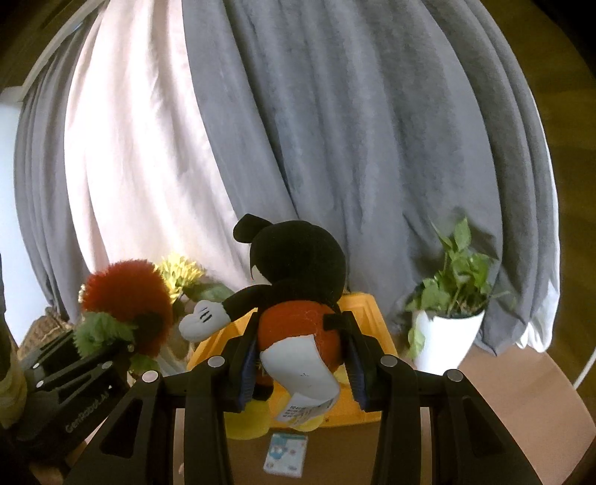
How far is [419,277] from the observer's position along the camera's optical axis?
48.1cm

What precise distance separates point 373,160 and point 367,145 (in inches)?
0.97

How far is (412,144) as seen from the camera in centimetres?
35.0

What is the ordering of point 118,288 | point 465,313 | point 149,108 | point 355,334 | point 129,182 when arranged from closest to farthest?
point 355,334
point 118,288
point 465,313
point 149,108
point 129,182

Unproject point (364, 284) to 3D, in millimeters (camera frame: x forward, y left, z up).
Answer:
(426, -121, -54)

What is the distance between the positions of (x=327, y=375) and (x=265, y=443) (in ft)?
1.032

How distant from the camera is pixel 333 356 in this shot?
0.298 feet

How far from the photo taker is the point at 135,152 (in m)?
0.359

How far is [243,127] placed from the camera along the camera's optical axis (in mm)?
328

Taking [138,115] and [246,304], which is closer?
[246,304]

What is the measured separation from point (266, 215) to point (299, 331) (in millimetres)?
325

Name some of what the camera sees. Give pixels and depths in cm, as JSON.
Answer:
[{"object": "potted plant", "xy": [447, 316], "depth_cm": 28.0}, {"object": "mouse doll", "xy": [298, 294], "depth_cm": 10.7}]

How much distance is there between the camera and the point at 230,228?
0.474 m

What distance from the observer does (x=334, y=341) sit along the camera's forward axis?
93 mm

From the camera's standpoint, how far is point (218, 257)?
43.5 centimetres

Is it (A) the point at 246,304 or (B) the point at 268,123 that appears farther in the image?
(B) the point at 268,123

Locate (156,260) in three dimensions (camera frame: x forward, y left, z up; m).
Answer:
(0.436, 0.319, -0.009)

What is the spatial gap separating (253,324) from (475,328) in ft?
1.181
